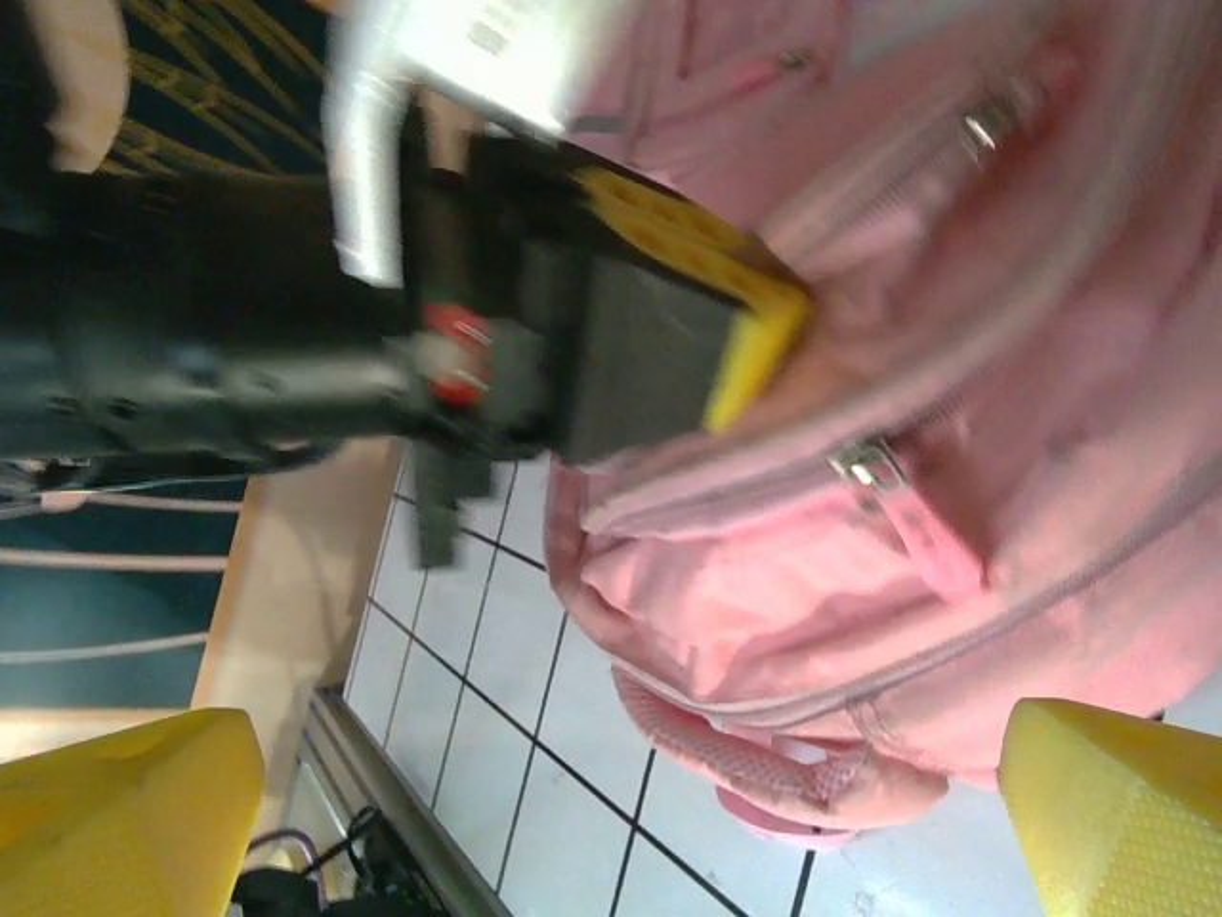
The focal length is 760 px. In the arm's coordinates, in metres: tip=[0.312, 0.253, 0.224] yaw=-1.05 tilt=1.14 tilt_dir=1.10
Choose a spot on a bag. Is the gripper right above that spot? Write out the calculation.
Bag: pixel (957, 520)
Spot straight below the gripper: (1180, 759)
Gap right in the image ~ 0.001 m
Gap up in the image ~ 0.049 m
Image right, in the arm's axes = (cos(yaw), sin(yaw)) = (cos(-1.05), sin(-1.05)) = (0.498, -0.867)
Image up, in the arm's axes = (-sin(yaw), cos(yaw)) = (0.867, 0.498)
Move = gap right * image right + gap up * image up = 0.001 * (0.498, -0.867) + 0.049 * (0.867, 0.498) = (0.043, 0.024) m
Goal = tip + move = (0.312, 0.253) + (0.043, 0.024) = (0.355, 0.277) m
Length of the move = sqrt(0.043**2 + 0.024**2) = 0.049 m
Lined up (within 0.02 m)? 0.049 >= 0.02, so no
